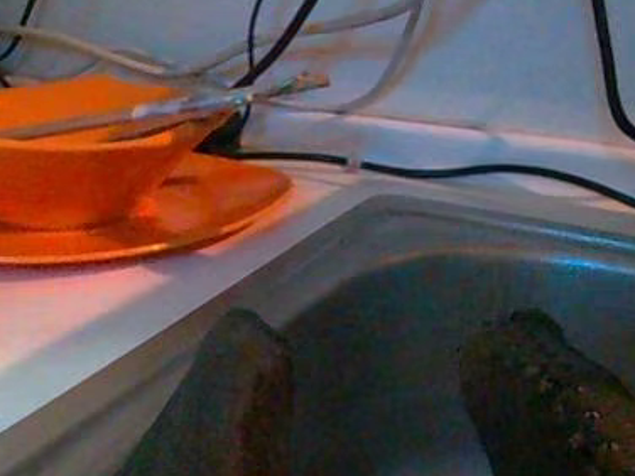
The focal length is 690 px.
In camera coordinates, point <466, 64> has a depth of 44 cm.
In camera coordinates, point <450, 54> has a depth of 45 cm.
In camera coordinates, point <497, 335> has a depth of 9 cm.
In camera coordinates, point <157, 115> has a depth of 37 cm.
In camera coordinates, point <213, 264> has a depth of 34 cm.
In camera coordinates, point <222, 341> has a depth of 9 cm.
